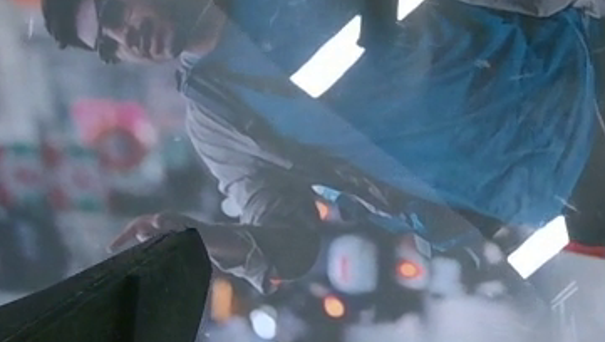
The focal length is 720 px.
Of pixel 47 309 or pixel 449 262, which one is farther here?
pixel 449 262

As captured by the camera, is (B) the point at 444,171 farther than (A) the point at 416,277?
No

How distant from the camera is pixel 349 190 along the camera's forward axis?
0.262 m

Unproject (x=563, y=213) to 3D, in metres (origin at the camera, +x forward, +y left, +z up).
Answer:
(0.244, -0.092, -0.016)

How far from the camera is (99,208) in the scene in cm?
29.0

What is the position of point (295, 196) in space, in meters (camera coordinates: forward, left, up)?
(0.268, 0.001, -0.009)

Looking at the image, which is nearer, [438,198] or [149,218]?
[438,198]

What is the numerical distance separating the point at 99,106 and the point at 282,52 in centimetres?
7.0

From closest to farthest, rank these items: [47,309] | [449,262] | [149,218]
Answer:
[47,309] → [449,262] → [149,218]

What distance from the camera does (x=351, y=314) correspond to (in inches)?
11.20

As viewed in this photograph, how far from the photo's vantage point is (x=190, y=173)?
0.900 feet

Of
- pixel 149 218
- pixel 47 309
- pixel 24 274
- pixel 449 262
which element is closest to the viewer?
pixel 47 309

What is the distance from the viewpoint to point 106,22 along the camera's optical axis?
0.256 meters

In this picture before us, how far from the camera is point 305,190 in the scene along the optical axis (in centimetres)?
26.6

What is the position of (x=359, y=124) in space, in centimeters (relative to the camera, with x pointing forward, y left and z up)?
(24.9, -2.0, 1.6)

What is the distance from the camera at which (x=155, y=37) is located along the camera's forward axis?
0.254 meters

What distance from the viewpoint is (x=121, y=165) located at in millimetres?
280

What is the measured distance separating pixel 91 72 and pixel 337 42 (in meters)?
0.088

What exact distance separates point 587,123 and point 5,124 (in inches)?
8.12

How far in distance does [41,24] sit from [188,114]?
0.186 feet

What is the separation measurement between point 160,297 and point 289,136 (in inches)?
5.15

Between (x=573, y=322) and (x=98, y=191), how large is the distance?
0.184m

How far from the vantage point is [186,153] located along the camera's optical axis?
0.271 metres
